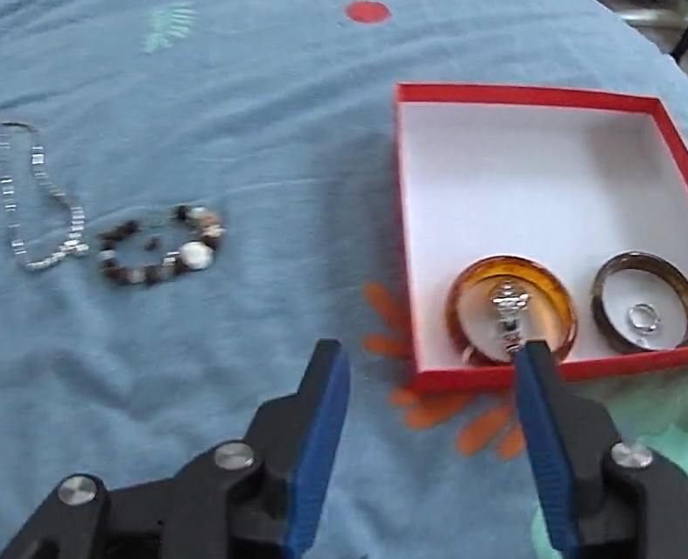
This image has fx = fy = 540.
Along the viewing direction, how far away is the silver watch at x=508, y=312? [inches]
11.3 inches
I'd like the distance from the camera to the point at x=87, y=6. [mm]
505 millimeters
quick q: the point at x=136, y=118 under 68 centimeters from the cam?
yes
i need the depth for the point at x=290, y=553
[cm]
7.3 centimeters
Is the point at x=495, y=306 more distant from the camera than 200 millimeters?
yes
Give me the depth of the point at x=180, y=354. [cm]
27.6 centimeters
